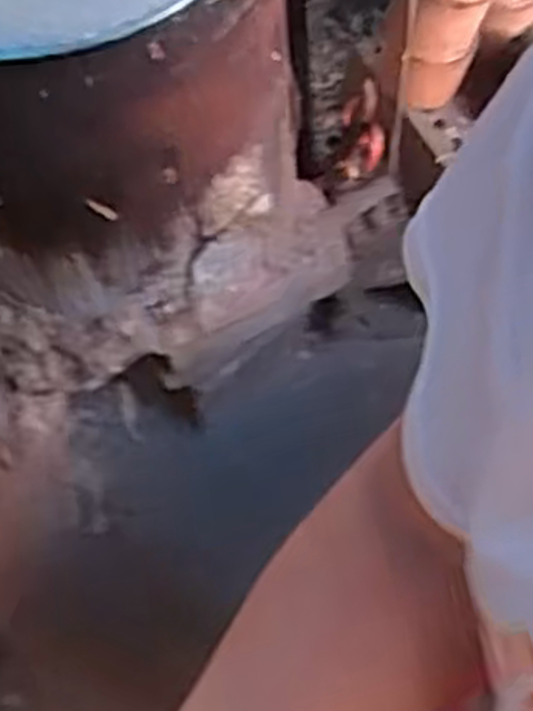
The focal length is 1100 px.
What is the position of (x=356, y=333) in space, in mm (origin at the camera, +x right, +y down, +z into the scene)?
(124, -33, 1522)

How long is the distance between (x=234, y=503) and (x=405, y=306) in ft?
1.169

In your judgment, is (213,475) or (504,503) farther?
(213,475)

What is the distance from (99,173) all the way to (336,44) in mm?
664

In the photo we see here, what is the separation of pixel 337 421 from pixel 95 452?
34.7 centimetres

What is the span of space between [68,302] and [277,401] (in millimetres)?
541

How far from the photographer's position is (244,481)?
1.545 metres

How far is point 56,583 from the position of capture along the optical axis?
4.708 feet

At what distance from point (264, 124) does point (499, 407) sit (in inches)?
28.12

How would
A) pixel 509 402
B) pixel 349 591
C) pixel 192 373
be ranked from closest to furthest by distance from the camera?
pixel 509 402, pixel 349 591, pixel 192 373

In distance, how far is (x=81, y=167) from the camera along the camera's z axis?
2.788 ft

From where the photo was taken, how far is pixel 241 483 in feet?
5.057

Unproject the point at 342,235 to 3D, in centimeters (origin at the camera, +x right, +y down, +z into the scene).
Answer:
(8.6, -13.6, 123.6)

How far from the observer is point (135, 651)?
1.470 m

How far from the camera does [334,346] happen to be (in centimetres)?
152.3

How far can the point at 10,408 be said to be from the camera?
111.1cm

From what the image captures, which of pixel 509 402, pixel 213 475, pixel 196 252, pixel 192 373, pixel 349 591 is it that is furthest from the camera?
pixel 213 475

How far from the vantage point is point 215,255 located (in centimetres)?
105.9

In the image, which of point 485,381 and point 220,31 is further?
point 220,31

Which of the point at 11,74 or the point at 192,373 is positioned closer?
the point at 11,74

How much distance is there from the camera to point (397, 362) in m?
1.561

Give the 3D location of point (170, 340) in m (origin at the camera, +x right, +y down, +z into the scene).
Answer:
(-0.100, -0.017, 1.159)

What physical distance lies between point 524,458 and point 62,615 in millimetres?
1239
